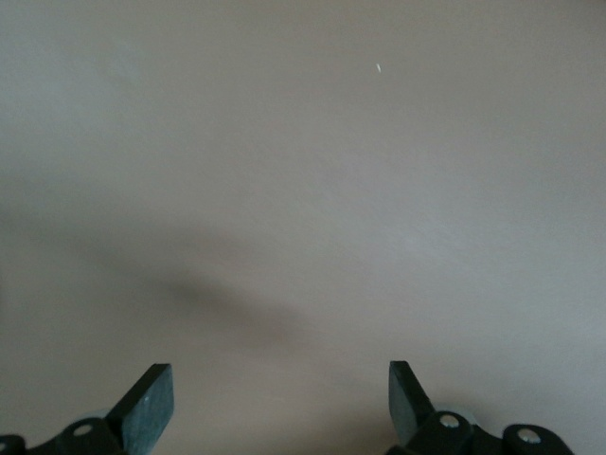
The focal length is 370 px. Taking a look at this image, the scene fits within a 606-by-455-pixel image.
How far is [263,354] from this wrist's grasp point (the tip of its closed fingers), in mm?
165

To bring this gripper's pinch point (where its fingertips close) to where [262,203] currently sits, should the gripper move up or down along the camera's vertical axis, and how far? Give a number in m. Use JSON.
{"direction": "up", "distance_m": 0.086}

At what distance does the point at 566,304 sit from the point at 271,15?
37.7 centimetres

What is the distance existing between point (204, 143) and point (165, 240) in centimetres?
8.8

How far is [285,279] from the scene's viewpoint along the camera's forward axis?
1.049ft

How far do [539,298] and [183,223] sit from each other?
332 millimetres

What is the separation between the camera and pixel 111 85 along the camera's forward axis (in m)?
0.300

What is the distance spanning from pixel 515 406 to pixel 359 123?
0.302m

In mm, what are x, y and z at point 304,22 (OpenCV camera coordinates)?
(-1, -179, 312)

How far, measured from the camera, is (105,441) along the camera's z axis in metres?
0.097

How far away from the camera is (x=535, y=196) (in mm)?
338

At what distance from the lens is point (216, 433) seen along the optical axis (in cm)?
31.9

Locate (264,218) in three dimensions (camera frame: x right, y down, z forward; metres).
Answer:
(-0.035, -0.011, 0.316)

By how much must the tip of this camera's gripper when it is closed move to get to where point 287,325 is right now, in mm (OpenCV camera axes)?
(-6, 20, 157)

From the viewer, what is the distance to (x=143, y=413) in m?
0.124

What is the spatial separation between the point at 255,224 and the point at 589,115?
326 millimetres

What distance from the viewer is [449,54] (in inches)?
12.81

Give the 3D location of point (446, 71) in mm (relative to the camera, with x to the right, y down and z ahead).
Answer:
(126, -143, 326)

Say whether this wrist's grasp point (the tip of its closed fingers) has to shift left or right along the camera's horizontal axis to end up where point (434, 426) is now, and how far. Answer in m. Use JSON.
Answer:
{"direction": "right", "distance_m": 0.046}

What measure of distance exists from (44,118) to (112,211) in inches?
3.64

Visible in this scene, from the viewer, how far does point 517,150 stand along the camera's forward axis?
0.335m

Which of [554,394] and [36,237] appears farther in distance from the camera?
[554,394]

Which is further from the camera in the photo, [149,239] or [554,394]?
[554,394]

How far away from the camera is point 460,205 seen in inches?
13.07
